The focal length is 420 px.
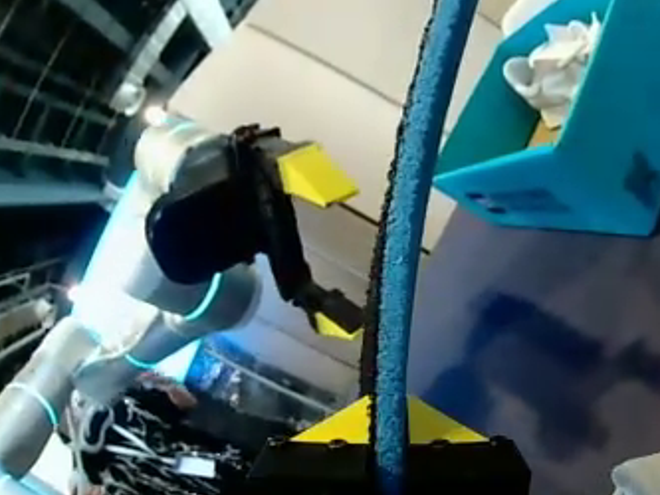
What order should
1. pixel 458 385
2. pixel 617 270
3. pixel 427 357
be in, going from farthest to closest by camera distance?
1. pixel 427 357
2. pixel 458 385
3. pixel 617 270

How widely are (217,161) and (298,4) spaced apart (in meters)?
2.15

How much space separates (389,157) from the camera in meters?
2.06

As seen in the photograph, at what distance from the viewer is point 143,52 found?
195.29 inches

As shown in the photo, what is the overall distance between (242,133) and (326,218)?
1695 mm

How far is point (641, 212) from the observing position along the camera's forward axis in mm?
301

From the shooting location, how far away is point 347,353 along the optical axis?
88.10 inches

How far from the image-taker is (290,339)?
2.22 m

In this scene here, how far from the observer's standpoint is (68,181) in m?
5.25

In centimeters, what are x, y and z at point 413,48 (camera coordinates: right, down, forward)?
(43.7, -111.7, 211.5)

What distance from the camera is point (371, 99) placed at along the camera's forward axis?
2131 mm

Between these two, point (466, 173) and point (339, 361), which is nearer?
point (466, 173)

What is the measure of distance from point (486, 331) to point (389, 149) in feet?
5.49

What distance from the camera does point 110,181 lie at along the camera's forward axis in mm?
5986

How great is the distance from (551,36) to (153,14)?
6.00 metres

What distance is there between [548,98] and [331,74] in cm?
178.2

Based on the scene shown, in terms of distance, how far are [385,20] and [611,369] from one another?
227.2 cm

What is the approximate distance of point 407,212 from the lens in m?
0.08

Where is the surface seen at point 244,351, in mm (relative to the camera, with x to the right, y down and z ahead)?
(-475, 564, 2210)

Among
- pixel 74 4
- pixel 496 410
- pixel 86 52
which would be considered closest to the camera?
pixel 496 410

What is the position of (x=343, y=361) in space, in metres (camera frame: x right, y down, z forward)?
(0.068, 0.629, 2.251)

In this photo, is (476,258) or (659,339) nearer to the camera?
(659,339)

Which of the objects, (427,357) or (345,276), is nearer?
(427,357)
